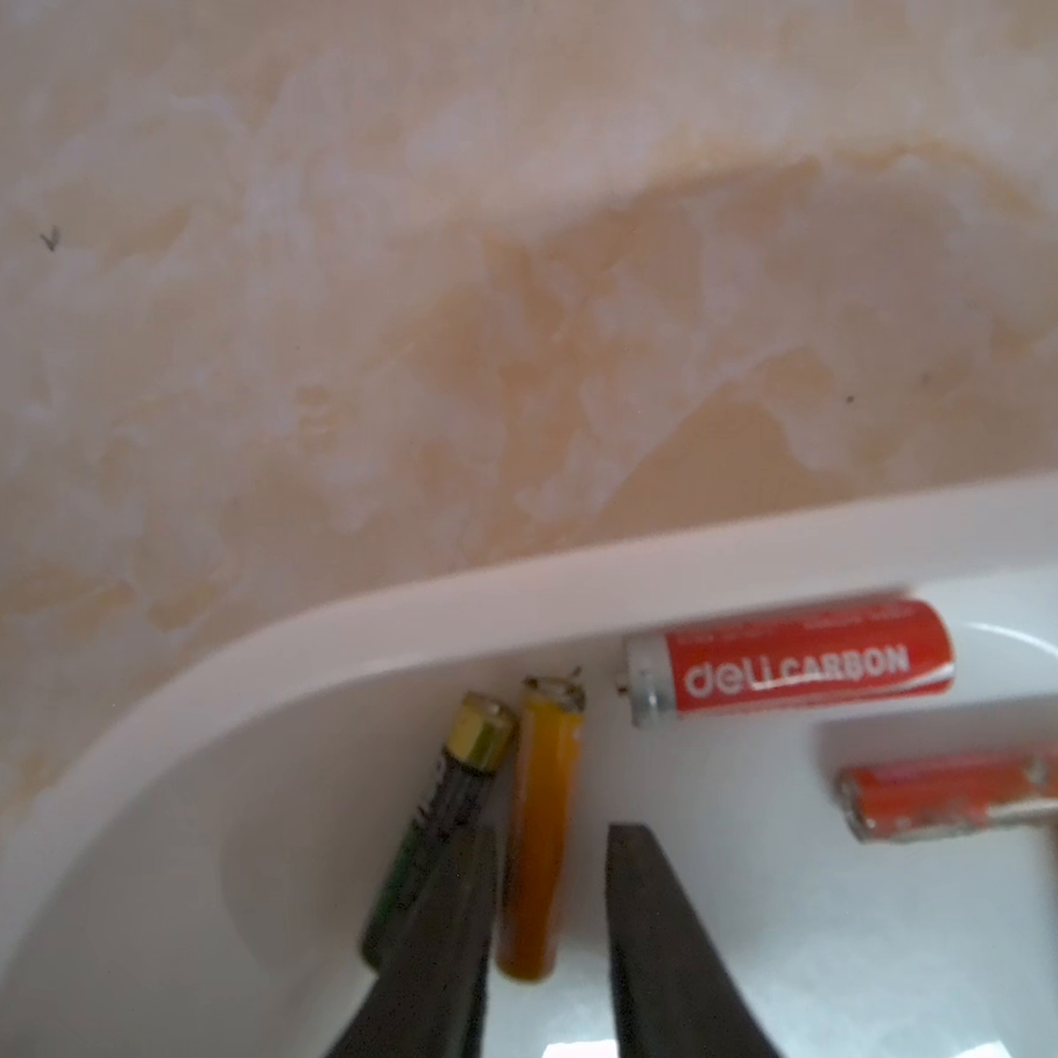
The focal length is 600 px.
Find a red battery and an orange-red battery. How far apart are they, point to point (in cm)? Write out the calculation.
Red battery: pixel (828, 655), depth ≈ 9.3 cm
Orange-red battery: pixel (921, 799), depth ≈ 9.4 cm
Offset in the image plane ≈ 2.6 cm
Depth offset = 9.4 - 9.3 = 0.1 cm
Total distance = √(offset in the image plane² + depth offset²) = √(2.6² + 0.1²) = 2.6 cm
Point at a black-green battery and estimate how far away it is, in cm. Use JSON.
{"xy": [487, 721], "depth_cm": 10.2}
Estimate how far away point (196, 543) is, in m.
0.12
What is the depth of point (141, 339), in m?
0.12
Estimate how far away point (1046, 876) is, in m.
0.10
